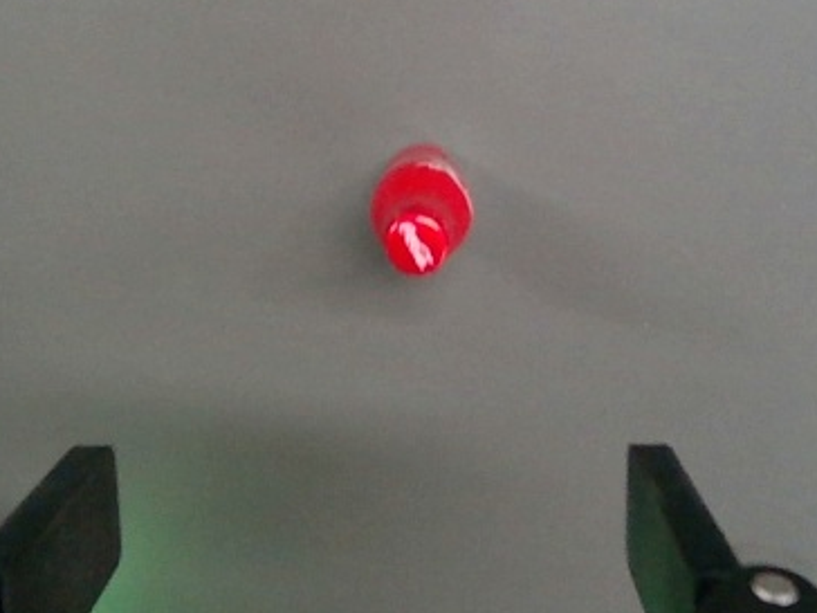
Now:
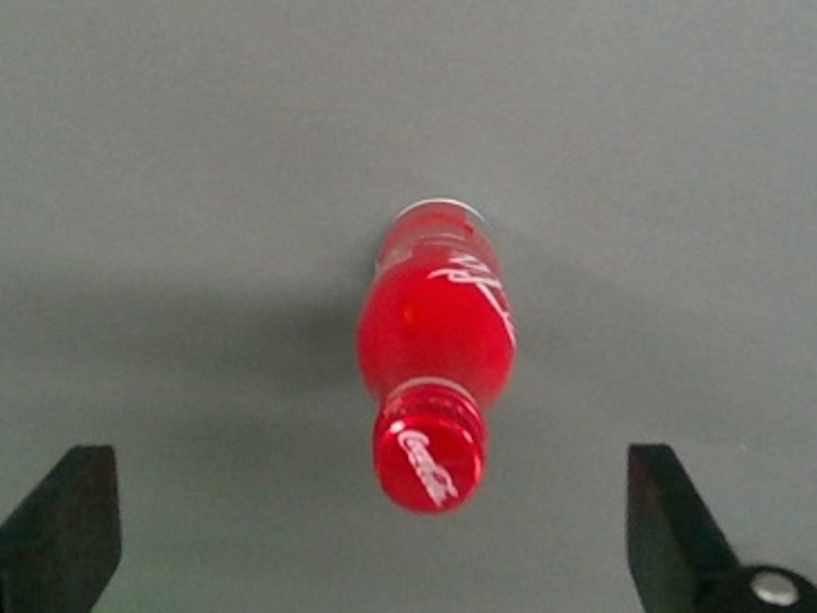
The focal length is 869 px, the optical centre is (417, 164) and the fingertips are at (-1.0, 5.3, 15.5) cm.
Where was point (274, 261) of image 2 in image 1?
[306, 189]
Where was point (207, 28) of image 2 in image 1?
[261, 22]
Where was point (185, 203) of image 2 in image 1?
[242, 147]
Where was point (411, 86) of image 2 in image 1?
[403, 62]
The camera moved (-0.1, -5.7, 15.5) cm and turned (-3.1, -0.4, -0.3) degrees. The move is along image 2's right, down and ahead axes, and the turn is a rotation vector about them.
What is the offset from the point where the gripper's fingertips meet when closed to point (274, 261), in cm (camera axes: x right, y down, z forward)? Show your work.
Same point in image 1: (306, 189)
Lens distortion: small
With the camera's turn undone = (306, 189) rotated by (3.1, 0.4, 0.3) degrees = (312, 141)
Shift in y = 141 - 261 = -120 px
Pixels from centre = 141 - 164 = -23 px
Depth = (focal length × move down - pixels from centre × move ahead) / shift = (869 × (-5.7) - (-23) × 15.5) / (-120) = (-4953.3 - (-356.5)) / (-120) = -4596.8 / (-120) = 38.3 cm
Right of the camera = (x - centre x) × depth / focal length = (274 - 417) × 38.3 / 869 = -6.3 cm
Down from the camera = (y - centre y) × depth / focal length = (261 - 164) × 38.3 / 869 = 4.3 cm
From the fingertips = (right, down, depth) - fingertips = (-6.3, 4.3, 38.3) - (-1.0, 5.3, 15.5) = (-5.3, -1.0, 22.8) cm
If I closed now, would that point be between the fingertips? no
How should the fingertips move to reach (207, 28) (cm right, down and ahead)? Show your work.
Same point in image 1: (261, 22)
Lens distortion: small
With the camera's turn undone = (261, 22) rotated by (3.1, 0.4, 0.3) degrees = (267, -27)
Shift in x = 267 - 207 = 60 px
Pixels from centre = 267 - 417 = -150 px
Depth = (focal length × move right - pixels from centre × move ahead) / shift = (869 × (-0.1) - (-150) × 15.5) / 60 = (-86.9 - (-2325)) / 60 = 2238.1 / 60 = 37.3 cm
Right of the camera = (x - centre x) × depth / focal length = (207 - 417) × 37.3 / 869 = -9.0 cm
Down from the camera = (y - centre y) × depth / focal length = (28 - 164) × 37.3 / 869 = -5.8 cm
From the fingertips = (right, down, depth) - fingertips = (-9.0, -5.8, 37.3) - (-1.0, 5.3, 15.5) = (-8.0, -11.1, 21.8) cm
If I closed now, would that point be between the fingertips? no
